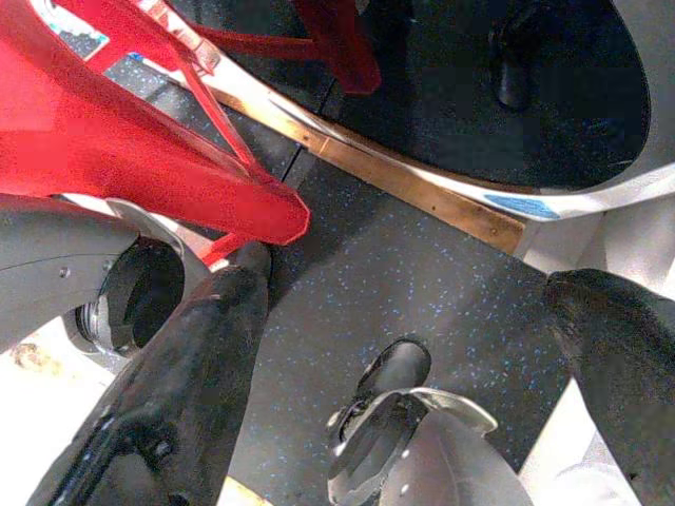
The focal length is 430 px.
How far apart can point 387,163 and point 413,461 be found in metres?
0.501

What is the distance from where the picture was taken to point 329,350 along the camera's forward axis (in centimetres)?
62.7

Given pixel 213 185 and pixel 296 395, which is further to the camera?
pixel 296 395

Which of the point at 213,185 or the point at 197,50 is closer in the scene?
the point at 213,185

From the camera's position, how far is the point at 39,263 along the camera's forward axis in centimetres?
20.9

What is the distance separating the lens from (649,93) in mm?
229

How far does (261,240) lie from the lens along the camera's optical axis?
2.106 feet

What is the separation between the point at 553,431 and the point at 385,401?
402 mm

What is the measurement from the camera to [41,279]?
213mm

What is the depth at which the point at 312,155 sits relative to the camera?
657 millimetres

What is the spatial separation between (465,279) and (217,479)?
1.872 feet

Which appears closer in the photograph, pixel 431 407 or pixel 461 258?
pixel 431 407

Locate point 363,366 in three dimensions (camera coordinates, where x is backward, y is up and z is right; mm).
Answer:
(-618, -171, 36)

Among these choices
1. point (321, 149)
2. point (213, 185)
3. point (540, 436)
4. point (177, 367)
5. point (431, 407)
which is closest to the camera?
point (177, 367)

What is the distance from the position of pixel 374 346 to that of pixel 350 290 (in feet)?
0.287

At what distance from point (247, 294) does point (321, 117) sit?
1.804 feet

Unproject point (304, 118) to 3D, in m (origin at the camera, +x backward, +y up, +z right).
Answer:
(-0.630, 0.191, -0.050)

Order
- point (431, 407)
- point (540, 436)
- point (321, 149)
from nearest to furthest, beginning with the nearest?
point (431, 407) → point (540, 436) → point (321, 149)

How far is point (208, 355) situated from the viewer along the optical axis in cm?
6.6

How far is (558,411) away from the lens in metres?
0.577

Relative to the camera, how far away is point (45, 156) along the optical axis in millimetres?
304

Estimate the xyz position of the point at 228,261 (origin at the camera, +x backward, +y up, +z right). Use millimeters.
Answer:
(-656, -21, -168)

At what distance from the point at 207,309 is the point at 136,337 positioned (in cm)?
24.1
